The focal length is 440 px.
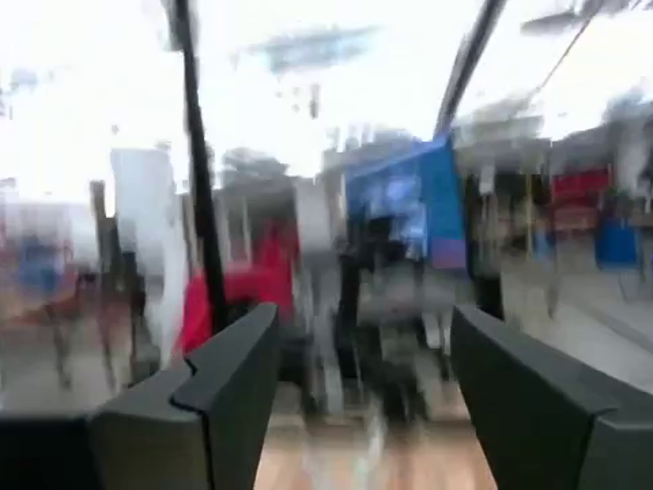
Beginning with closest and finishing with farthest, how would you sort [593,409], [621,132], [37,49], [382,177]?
[593,409] < [382,177] < [37,49] < [621,132]

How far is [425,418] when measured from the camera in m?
0.982

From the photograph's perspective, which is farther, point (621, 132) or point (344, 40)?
point (621, 132)

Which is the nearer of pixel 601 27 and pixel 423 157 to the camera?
pixel 423 157

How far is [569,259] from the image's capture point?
210.65 inches

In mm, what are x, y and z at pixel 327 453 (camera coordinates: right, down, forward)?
(1, 432, 907)

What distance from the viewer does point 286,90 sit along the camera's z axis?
172.73 inches

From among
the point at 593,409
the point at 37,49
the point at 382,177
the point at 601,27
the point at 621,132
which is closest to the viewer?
the point at 593,409

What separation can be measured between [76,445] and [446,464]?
0.922 meters

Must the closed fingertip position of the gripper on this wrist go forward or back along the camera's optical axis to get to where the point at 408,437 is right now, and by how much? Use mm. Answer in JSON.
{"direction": "forward", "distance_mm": 805}

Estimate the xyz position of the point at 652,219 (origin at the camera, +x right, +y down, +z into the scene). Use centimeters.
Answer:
(369.0, -28.4, 496.3)

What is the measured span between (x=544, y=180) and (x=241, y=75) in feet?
12.281

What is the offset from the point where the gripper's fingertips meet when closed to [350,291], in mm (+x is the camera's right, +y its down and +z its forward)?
(49, 97, 978)

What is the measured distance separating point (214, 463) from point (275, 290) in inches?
80.19

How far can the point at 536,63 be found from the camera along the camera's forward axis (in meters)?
4.281

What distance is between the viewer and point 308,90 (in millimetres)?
4407

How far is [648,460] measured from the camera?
49 millimetres

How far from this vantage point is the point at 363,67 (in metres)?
4.334

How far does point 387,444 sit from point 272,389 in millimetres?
917

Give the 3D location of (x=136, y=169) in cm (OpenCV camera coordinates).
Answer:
(-150.6, -59.9, 347.8)

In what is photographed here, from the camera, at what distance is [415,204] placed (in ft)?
4.779

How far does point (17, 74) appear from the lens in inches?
131.64

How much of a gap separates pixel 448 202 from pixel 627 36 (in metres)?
4.150

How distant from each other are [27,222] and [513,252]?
5.039 m

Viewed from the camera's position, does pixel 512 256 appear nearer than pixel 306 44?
No

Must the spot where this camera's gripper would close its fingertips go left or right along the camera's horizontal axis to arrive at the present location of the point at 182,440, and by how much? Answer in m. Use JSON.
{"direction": "left", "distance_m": 0.027}

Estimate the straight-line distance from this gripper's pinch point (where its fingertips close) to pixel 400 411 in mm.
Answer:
913
